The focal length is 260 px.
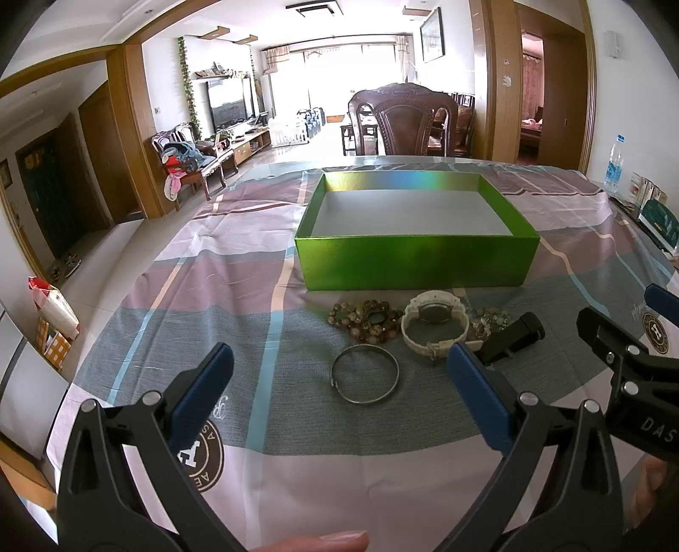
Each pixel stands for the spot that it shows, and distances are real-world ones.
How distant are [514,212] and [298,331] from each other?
30.7 cm

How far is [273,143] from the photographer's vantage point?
4.508 meters

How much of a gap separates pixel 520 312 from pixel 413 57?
6245mm

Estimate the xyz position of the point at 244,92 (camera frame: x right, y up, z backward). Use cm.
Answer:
(-189.5, 349.7, -404.6)

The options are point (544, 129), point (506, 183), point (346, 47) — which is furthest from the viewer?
point (346, 47)

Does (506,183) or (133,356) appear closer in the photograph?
(133,356)

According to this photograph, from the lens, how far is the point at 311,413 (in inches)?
7.54

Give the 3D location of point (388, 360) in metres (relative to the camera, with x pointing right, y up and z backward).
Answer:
(0.044, -0.083, -0.226)

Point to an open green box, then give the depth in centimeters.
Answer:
(417, 254), 25.8 centimeters

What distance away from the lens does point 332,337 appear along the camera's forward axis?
0.828 ft

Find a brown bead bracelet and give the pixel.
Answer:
(364, 319)

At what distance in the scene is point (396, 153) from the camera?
3.233ft

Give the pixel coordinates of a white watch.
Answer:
(434,324)

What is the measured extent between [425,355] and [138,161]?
11.306 feet

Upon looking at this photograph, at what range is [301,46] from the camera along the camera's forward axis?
4183mm

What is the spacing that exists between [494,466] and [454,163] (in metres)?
0.726

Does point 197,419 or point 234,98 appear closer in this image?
point 197,419

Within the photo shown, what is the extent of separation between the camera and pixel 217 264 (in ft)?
1.181

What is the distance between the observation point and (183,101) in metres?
2.657

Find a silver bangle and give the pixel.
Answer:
(364,379)

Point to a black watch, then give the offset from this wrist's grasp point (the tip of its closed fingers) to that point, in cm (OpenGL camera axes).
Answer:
(511,338), offset (15.8, -2.9, -6.7)

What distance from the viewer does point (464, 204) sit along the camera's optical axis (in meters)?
0.416
